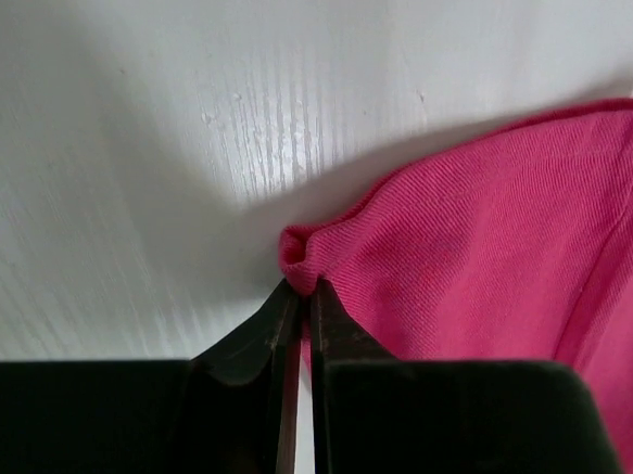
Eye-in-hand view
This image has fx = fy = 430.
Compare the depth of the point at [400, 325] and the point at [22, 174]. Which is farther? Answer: the point at [400, 325]
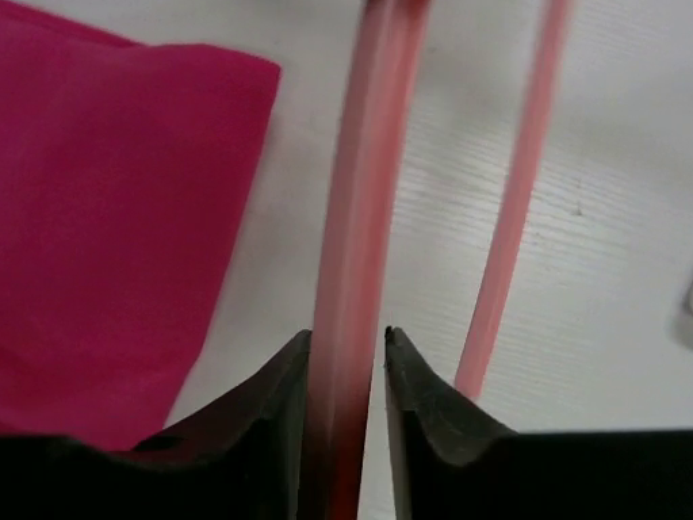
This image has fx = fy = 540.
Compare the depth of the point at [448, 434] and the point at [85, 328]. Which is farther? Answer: the point at [85, 328]
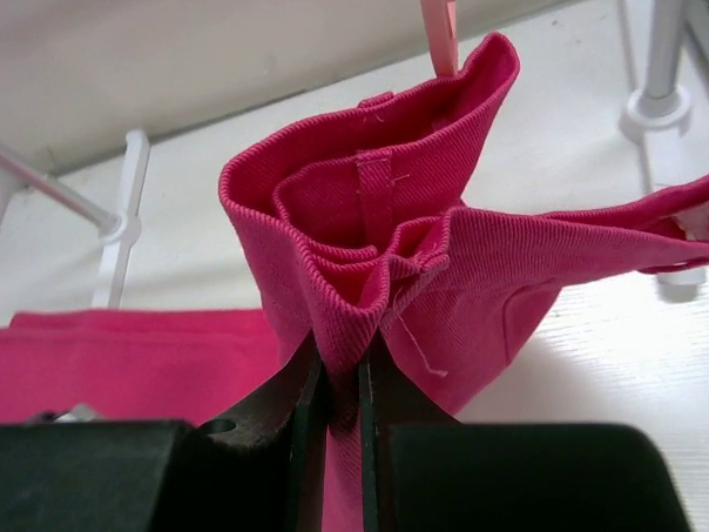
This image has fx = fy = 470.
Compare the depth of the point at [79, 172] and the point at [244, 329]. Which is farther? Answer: the point at [79, 172]
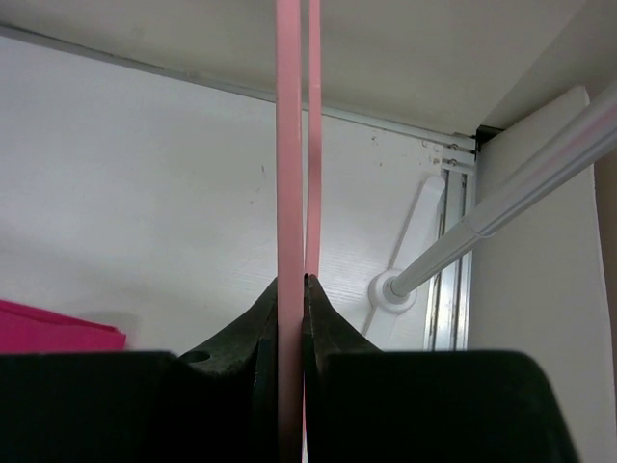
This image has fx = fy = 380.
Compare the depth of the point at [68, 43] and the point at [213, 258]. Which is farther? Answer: the point at [68, 43]
